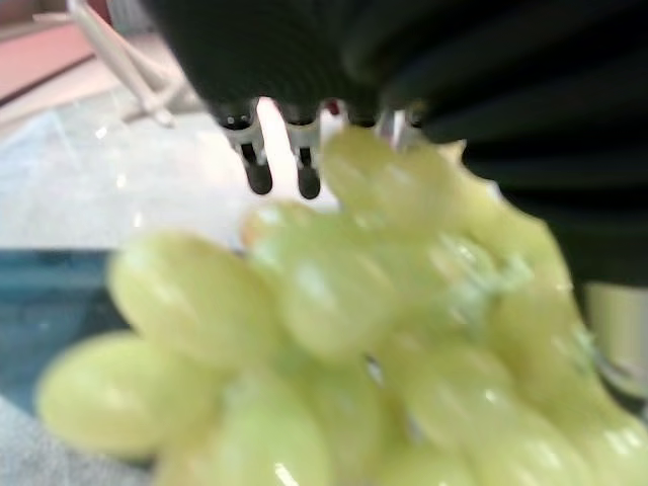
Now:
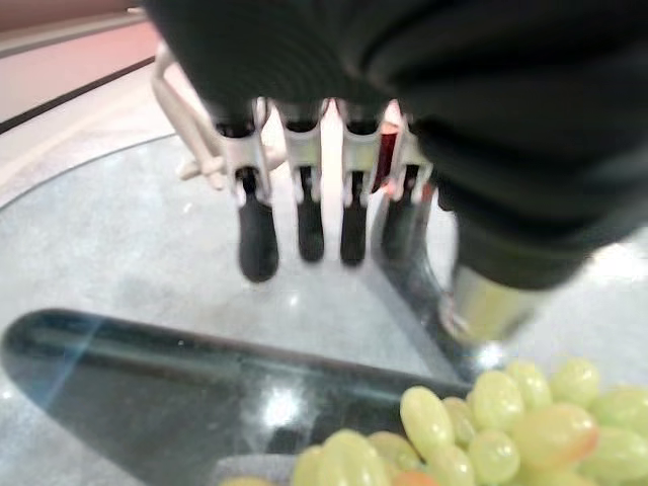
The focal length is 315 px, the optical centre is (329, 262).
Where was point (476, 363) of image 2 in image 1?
hidden
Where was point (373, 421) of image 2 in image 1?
hidden
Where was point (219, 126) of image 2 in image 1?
on the gripper
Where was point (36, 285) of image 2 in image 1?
out of view
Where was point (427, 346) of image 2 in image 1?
hidden
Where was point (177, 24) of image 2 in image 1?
on the gripper
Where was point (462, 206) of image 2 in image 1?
on the gripper
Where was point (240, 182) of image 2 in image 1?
moved
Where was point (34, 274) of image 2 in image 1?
out of view
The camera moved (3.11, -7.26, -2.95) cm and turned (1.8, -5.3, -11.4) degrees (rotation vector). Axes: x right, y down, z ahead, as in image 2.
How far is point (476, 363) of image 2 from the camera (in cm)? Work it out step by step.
Match in image 1: hidden, so can't triangulate
Depth ≈ 21.0 cm
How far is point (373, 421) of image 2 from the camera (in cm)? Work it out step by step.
Match in image 1: hidden, so can't triangulate
Depth ≈ 18.5 cm
